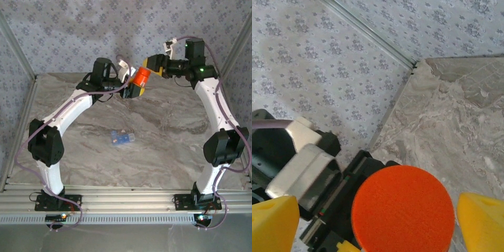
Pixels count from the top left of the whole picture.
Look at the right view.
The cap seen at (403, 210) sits 1.4 centimeters from the gripper's fingertips.
